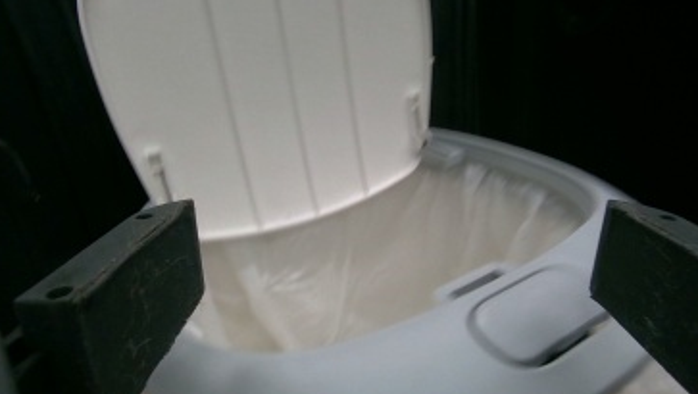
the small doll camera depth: small doll not found
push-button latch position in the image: (525, 312)
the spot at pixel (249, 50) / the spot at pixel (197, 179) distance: 6.6 centimeters
